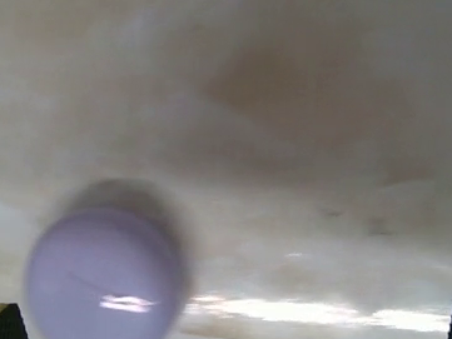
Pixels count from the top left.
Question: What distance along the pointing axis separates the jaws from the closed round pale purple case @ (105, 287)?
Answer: Roughly 4.3 centimeters

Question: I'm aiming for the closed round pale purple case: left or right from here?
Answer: Left

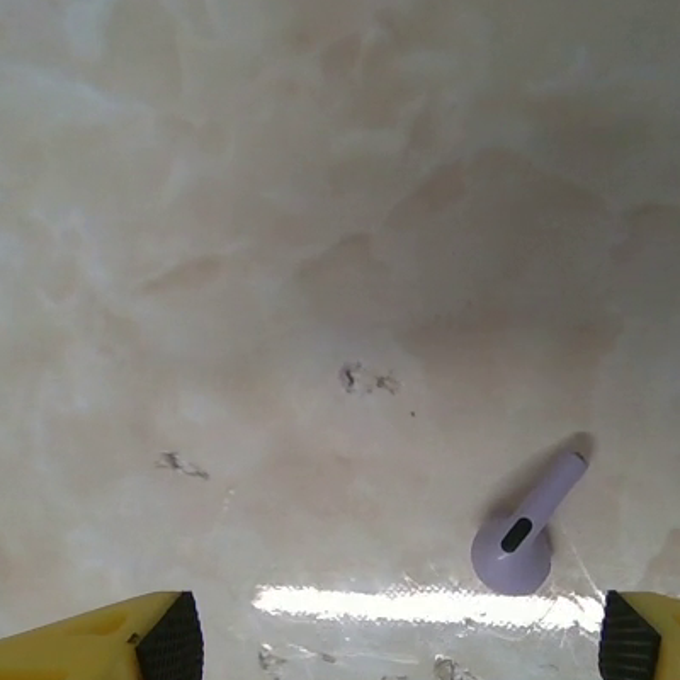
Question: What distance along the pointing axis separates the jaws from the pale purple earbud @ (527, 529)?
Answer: Roughly 3.4 centimeters

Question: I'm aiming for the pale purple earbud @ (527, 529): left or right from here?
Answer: Right

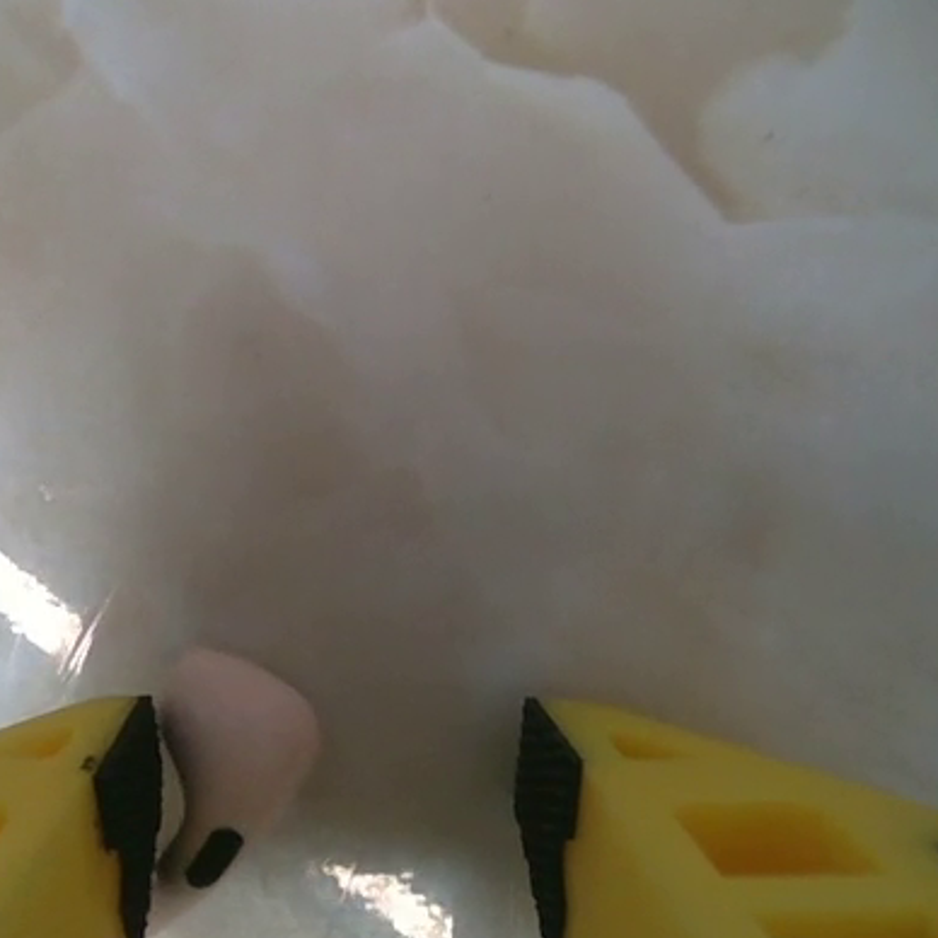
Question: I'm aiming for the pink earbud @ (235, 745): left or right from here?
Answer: Left

